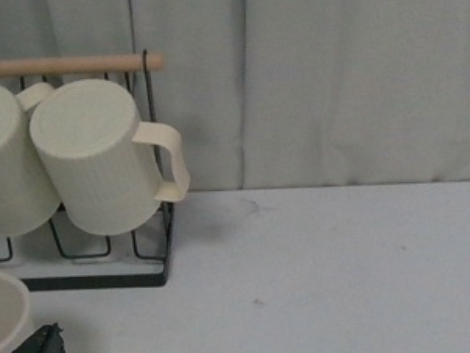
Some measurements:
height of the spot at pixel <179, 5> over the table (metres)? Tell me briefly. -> The spot at pixel <179, 5> is 0.200 metres above the table.
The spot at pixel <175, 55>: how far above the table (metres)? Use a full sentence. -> Relative to the table, the height of the spot at pixel <175, 55> is 0.156 metres.
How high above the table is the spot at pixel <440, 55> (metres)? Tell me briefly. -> The spot at pixel <440, 55> is 0.146 metres above the table.
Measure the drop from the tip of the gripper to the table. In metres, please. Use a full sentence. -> To bring its tips level with the table, the hand must descend 0.260 metres.
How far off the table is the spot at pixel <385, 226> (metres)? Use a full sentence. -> Measured up from the table, the spot at pixel <385, 226> is at 0.000 metres.
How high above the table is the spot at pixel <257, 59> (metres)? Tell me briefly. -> The spot at pixel <257, 59> is 0.150 metres above the table.
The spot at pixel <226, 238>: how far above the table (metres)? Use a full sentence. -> Relative to the table, the height of the spot at pixel <226, 238> is 0.000 metres.
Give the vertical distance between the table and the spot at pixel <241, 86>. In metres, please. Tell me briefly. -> The spot at pixel <241, 86> is 0.122 metres above the table.
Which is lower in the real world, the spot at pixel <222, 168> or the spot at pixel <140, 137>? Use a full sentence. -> Of the spot at pixel <222, 168> and the spot at pixel <140, 137>, the spot at pixel <222, 168> is lower.
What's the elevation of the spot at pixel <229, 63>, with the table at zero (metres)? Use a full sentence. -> Relative to the table, the height of the spot at pixel <229, 63> is 0.145 metres.
